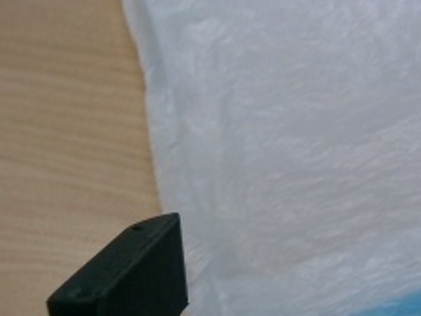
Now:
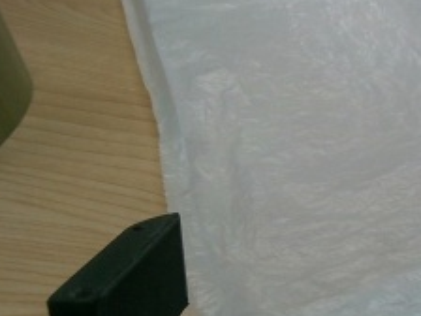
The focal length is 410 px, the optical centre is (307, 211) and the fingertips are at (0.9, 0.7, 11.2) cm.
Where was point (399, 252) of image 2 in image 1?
[400, 209]
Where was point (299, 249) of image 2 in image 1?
[293, 205]
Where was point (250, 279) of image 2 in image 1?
[241, 235]
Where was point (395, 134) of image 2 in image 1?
[398, 87]
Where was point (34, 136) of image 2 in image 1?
[14, 89]
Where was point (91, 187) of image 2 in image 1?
[73, 141]
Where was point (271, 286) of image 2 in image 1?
[263, 243]
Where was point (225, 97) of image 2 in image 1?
[216, 48]
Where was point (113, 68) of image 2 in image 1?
[99, 20]
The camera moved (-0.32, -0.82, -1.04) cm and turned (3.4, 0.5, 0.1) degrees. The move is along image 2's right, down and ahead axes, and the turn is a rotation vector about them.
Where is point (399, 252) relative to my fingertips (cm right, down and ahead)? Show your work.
Same point in image 1: (400, 209)
Lens distortion: small
Without the rotation = (400, 209) rotated by (-3.4, -0.5, -0.1) degrees = (396, 233)
Disparity in y = 233 − 252 = -19 px
Pixels from centre = 233 − 211 = 22 px
Depth = (focal length × move down − pixels from centre × move ahead) ÷ disparity = (410 × (-0.82) − 22 × (-1.04)) ÷ (-19) = (-336.2 − (-22.88)) ÷ (-19) = -313.32 ÷ (-19) = 16.5 cm
Right of the camera = (x − centre x) × depth ÷ focal length = (399 − 307) × 16.5 ÷ 410 = 3.7 cm
Down from the camera = (y − centre y) × depth ÷ focal length = (252 − 211) × 16.5 ÷ 410 = 1.6 cm
From the fingertips = (right, down, depth) − fingertips = (3.7, 1.6, 16.5) − (0.9, 0.7, 11.2) = (2.8, 0.9, 5.3) cm
Is that point where the fingertips would close? no
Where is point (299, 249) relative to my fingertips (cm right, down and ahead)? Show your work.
Same point in image 1: (293, 205)
Lens distortion: small
Without the rotation = (293, 205) rotated by (-3.4, -0.5, -0.1) degrees = (289, 229)
Disparity in y = 229 − 249 = -20 px
Pixels from centre = 229 − 211 = 18 px
Depth = (focal length × move down − pixels from centre × move ahead) ÷ disparity = (410 × (-0.82) − 18 × (-1.04)) ÷ (-20) = (-336.2 − (-18.72)) ÷ (-20) = -317.48 ÷ (-20) = 15.9 cm
Right of the camera = (x − centre x) × depth ÷ focal length = (299 − 307) × 15.9 ÷ 410 = -0.3 cm
Down from the camera = (y − centre y) × depth ÷ focal length = (249 − 211) × 15.9 ÷ 410 = 1.5 cm
From the fingertips = (right, down, depth) − fingertips = (-0.3, 1.5, 15.9) − (0.9, 0.7, 11.2) = (-1.2, 0.8, 4.7) cm
Is that point where the fingertips would close? no
